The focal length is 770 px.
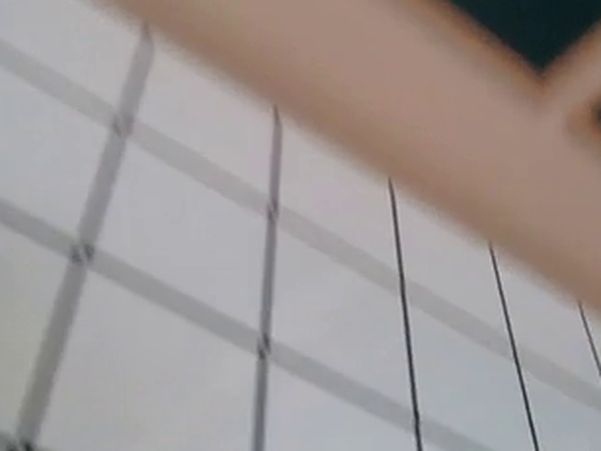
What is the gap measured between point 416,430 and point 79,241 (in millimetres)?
203

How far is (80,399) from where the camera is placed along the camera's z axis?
0.949ft

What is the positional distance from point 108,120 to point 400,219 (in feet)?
0.738

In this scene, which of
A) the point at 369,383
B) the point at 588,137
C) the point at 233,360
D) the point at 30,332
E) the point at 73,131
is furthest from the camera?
the point at 588,137

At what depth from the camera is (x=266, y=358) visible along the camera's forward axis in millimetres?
371

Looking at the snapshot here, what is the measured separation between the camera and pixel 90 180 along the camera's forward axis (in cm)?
36.7

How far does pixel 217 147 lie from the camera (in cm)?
45.3

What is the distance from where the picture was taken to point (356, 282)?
1.506 feet

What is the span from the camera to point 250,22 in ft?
1.643

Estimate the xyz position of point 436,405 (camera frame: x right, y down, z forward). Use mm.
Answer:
(74, 100, 436)

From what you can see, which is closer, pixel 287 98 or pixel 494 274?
pixel 287 98

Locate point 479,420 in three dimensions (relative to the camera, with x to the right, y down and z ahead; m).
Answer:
(0.102, 0.112, 0.453)

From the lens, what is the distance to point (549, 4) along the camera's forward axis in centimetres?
50.0

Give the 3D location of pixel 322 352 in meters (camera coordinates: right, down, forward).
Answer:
(0.011, 0.066, 0.401)

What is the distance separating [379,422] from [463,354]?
0.111m

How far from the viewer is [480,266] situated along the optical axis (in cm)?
57.3

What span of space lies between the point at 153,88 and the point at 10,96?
0.327 feet

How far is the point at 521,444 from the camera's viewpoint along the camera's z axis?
1.537 feet

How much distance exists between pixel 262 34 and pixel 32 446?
323mm

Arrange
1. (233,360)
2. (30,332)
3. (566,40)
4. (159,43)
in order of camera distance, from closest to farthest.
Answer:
1. (30,332)
2. (233,360)
3. (159,43)
4. (566,40)

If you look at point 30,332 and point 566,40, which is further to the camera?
point 566,40

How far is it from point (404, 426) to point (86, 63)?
0.855 feet

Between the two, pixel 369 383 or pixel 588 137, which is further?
pixel 588 137
